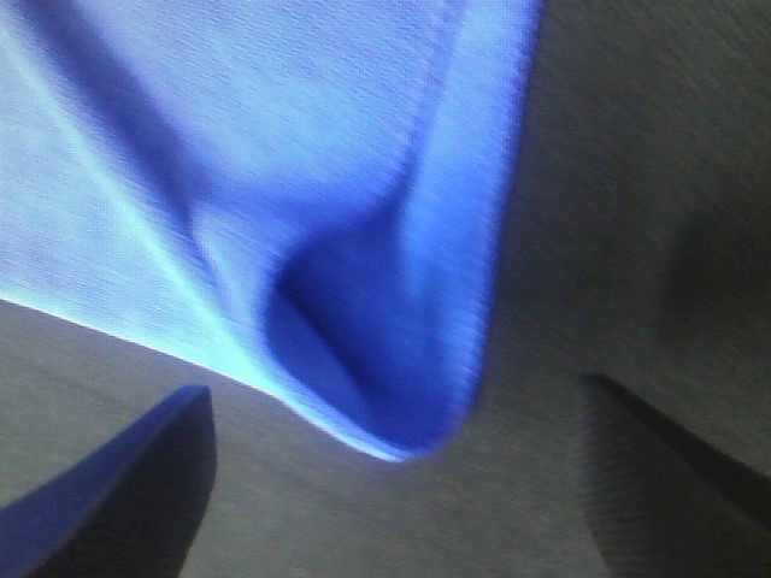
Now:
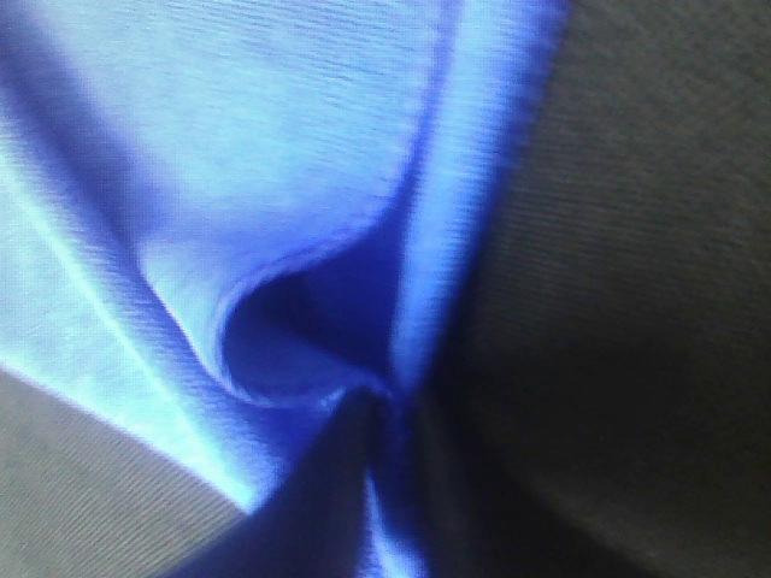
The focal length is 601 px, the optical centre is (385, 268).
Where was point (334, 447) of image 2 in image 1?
on the gripper
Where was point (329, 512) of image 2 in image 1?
on the gripper
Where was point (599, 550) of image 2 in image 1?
on the gripper
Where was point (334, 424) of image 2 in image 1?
on the gripper
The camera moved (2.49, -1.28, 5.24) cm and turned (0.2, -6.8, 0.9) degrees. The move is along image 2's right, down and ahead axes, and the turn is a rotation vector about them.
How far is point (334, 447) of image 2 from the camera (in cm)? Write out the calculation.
In image 1: it moves with the camera, so can't triangulate
Estimated depth ≈ 9.0 cm
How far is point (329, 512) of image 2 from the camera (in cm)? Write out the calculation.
In image 1: it moves with the camera, so can't triangulate
Estimated depth ≈ 7.5 cm
